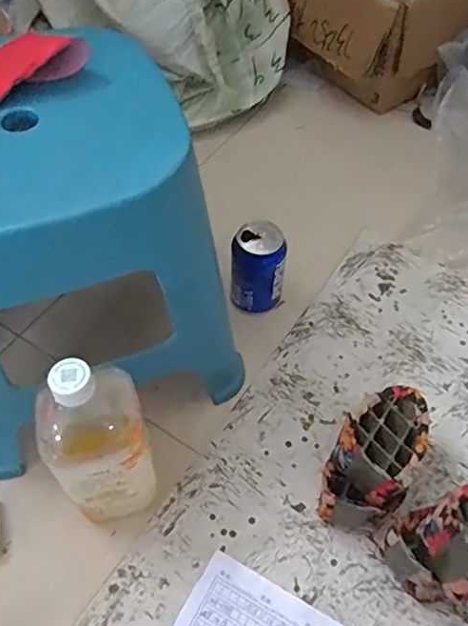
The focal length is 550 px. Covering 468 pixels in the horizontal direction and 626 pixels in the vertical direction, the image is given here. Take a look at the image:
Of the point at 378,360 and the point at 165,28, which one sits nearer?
the point at 378,360

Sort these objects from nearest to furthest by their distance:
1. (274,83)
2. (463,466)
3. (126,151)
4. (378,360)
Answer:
(126,151)
(463,466)
(378,360)
(274,83)

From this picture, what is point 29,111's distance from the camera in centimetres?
45.3

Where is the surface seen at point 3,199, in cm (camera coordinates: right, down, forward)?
(-15.9, -7.8, 38.1)

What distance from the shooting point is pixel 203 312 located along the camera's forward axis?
543 millimetres

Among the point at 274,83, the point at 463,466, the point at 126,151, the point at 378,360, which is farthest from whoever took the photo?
the point at 274,83

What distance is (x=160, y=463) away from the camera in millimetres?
581

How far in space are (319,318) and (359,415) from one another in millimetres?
190

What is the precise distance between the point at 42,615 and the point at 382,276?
1.792ft

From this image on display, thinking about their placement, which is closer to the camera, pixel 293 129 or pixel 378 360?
pixel 378 360

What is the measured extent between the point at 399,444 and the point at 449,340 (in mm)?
218

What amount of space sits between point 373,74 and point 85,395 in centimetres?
74.8

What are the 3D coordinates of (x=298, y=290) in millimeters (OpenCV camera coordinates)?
(85, -30, 723)

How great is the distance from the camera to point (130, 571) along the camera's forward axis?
1.747 feet

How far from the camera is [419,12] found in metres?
0.82

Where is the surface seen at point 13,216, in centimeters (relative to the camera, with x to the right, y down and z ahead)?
(-14.9, -6.5, 37.3)

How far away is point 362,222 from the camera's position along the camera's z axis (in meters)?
0.81

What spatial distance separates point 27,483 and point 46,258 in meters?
0.30

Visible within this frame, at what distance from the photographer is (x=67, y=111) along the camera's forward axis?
450 mm

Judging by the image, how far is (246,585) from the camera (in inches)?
20.68

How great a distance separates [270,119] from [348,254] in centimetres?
33.5

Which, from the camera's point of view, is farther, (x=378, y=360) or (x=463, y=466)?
(x=378, y=360)

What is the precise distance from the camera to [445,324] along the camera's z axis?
70.0cm
